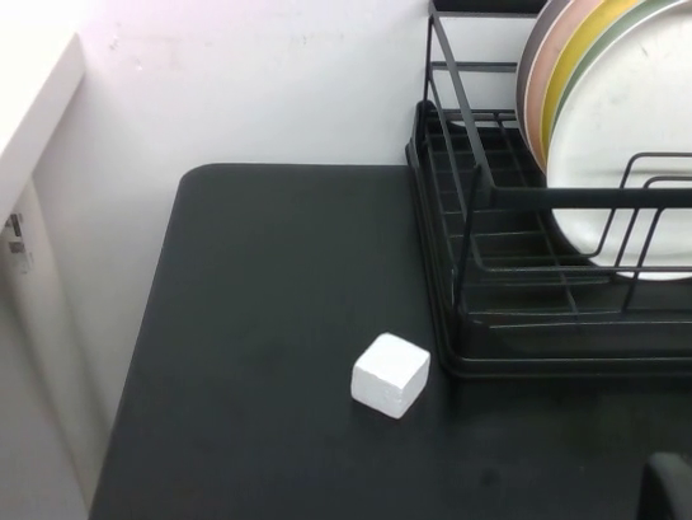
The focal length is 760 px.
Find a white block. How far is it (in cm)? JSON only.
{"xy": [390, 374], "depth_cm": 44.8}
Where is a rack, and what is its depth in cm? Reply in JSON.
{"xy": [523, 305], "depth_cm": 53.0}
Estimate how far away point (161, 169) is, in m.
0.715
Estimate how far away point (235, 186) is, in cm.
66.3
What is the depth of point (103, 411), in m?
0.903
